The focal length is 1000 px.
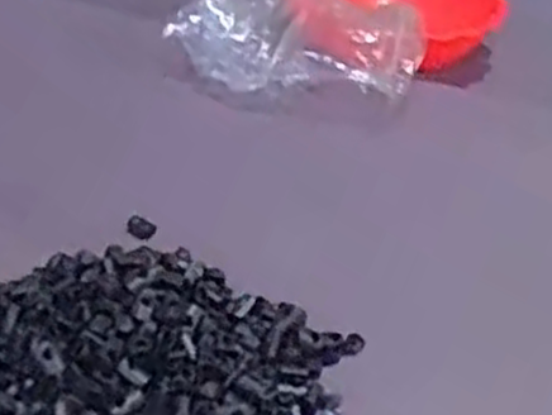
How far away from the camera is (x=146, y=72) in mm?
1109

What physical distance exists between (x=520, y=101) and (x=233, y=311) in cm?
51.7

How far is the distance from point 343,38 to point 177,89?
0.20 m

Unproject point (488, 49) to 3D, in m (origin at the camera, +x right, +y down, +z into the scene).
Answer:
(0.250, -0.186, 1.166)

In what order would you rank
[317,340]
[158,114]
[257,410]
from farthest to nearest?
1. [158,114]
2. [317,340]
3. [257,410]

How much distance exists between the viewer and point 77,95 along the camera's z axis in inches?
40.37

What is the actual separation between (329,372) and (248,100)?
0.41 meters

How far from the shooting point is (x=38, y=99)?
987 millimetres

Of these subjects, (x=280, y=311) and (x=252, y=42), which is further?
(x=252, y=42)

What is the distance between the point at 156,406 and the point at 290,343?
10.3cm

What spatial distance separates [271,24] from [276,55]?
37mm

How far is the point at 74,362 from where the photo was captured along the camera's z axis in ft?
1.96

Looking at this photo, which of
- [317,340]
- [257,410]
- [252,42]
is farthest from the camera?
[252,42]

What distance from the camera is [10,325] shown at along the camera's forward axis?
629 mm

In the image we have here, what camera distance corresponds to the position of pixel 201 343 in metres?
0.63

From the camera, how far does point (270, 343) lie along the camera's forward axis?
648 mm

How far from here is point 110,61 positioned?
1086 mm

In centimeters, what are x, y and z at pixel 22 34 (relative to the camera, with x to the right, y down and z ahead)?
(-26.0, -17.8, 104.7)

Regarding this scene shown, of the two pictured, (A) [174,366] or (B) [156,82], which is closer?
(A) [174,366]

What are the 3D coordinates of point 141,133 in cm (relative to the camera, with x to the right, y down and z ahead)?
(-14.2, -7.9, 107.3)

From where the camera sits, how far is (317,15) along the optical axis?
1045 millimetres

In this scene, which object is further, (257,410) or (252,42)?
(252,42)

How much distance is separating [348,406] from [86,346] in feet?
0.53
